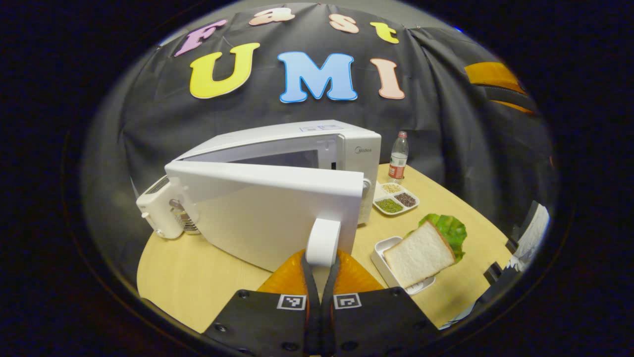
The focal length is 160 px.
Which one is closer up, the spot at (x=213, y=137) or the spot at (x=249, y=219)?
spot at (x=249, y=219)
Find the distance between the spot at (x=321, y=160) and the camera. (in metres) Leave out the unit.
0.305
quick q: the spot at (x=372, y=83) farther from cam than the spot at (x=273, y=177)? (Y/N)
Y
Give me the range from the camera to the spot at (x=188, y=134). (in metres) Leave out the unit.
0.486
At what distance from the camera does the spot at (x=203, y=93) appear (metres)? Leave out the unit.
0.437
